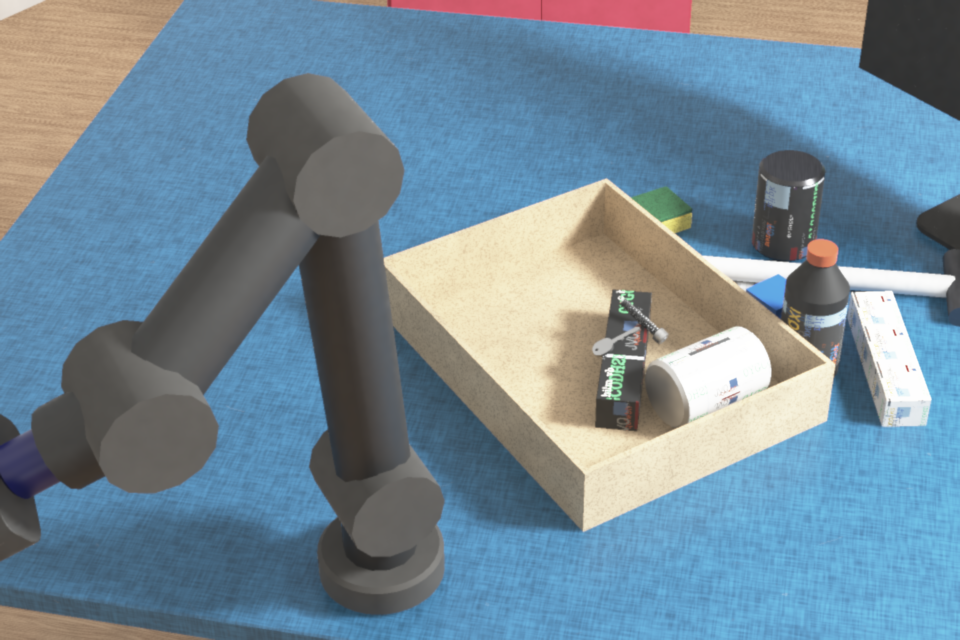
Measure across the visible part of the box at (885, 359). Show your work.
Physical span: about 5.4 cm
Opposite edges: (863, 367), (913, 351)
Apparent span = sqrt((913 - 863)^2 + (367 - 351)^2) = 52 px
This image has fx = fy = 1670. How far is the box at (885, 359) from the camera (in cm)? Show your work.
Depth = focal length * physical span / apparent span = 1670 * 5.4 / 52 = 173.4 cm
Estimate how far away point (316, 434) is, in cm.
170.2
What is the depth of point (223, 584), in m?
1.540
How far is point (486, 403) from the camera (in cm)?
168.6
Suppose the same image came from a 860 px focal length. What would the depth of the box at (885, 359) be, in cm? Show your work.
Depth = focal length * physical span / apparent span = 860 * 5.4 / 52 = 89.3 cm
